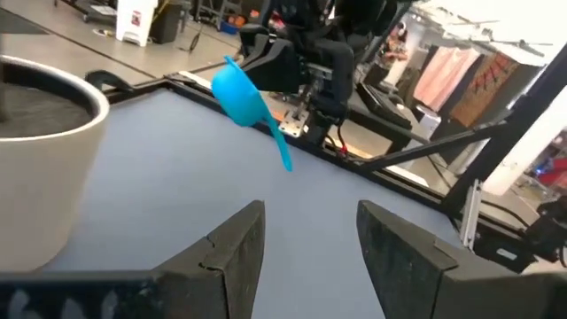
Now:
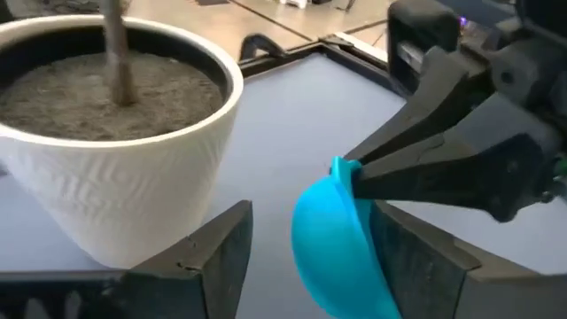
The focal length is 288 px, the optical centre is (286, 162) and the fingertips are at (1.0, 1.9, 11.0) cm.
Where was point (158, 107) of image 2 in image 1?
[31, 123]
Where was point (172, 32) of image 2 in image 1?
[30, 65]
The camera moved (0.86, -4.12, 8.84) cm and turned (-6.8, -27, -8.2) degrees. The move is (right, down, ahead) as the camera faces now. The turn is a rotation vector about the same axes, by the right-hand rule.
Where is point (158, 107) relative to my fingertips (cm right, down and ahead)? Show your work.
Match in image 1: (31, 123)
Lens distortion: small
Corrected for the turn = (31, 123) rotated by (6.8, 27, 8.2) degrees = (216, 80)
Parallax in x = 216 - 158 = 58 px
Pixels from centre = 216 - 286 = -70 px
Depth = (focal length · move right - pixels from centre · move ahead) / parallax = (288 · 0.86 - (-70) · 8.84) / 58 = (247.68 - (-618.8)) / 58 = 866.48 / 58 = 14.9 cm
Right of the camera = (x - centre x) · depth / focal length = (158 - 286) · 14.9 / 288 = -6.6 cm
Down from the camera = (y - centre y) · depth / focal length = (107 - 162) · 14.9 / 288 = -2.8 cm
From the fingertips = (right, down, depth) - fingertips = (-6.6, -2.8, 14.9) - (1.0, 1.9, 11.0) = (-7.6, -4.7, 3.9) cm
Would closing now pinch that exact spot? no
